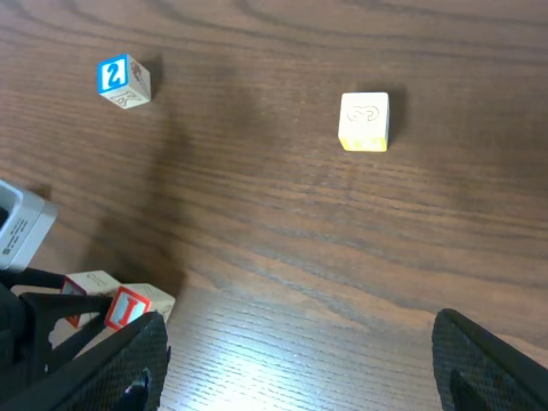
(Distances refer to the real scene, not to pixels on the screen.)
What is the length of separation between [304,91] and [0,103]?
32.2 centimetres

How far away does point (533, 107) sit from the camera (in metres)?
0.23

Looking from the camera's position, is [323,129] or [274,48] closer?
[323,129]

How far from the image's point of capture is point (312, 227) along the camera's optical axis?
26.1 centimetres

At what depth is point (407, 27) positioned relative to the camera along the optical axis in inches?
10.47

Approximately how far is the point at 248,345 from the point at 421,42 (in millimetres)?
249

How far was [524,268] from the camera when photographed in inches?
8.42

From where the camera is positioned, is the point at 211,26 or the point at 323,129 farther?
the point at 211,26

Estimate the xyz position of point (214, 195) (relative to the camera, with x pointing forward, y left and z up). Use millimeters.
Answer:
(291, 46, 8)

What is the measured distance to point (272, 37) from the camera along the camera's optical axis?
11.88 inches

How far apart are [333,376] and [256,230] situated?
4.42 inches

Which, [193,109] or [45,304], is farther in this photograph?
[193,109]

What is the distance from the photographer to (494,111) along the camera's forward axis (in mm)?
236

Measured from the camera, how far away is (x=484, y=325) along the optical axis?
0.22 meters

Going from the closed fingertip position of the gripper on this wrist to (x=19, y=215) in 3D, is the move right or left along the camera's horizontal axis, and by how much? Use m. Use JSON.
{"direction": "left", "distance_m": 0.140}

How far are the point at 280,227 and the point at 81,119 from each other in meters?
0.22

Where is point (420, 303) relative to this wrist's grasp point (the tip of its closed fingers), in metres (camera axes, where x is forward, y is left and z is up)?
(0.135, -0.088, -0.027)

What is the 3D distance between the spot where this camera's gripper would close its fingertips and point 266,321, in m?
0.17

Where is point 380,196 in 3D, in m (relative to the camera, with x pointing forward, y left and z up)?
(0.250, -0.073, 0.006)

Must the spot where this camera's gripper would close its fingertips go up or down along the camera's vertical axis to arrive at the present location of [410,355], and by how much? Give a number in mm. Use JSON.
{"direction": "down", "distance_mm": 59}

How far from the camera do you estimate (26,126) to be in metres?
0.37

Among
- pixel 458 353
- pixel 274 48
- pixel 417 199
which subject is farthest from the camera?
pixel 274 48

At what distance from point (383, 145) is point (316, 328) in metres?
0.13

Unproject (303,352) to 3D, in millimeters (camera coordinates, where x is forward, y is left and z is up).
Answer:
(248, -20, -98)

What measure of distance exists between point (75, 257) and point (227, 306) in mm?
148

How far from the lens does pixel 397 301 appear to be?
0.768 ft

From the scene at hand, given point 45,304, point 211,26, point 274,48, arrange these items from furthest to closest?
point 211,26
point 274,48
point 45,304
